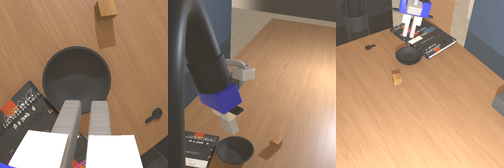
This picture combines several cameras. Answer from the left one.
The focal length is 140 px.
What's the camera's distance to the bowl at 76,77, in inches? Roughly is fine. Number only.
8

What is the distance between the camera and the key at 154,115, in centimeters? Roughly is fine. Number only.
22

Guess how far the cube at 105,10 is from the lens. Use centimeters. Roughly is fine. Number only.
17

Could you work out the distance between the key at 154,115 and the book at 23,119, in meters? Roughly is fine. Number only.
0.22

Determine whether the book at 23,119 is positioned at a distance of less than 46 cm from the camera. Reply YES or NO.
YES

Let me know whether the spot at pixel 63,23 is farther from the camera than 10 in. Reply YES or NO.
NO

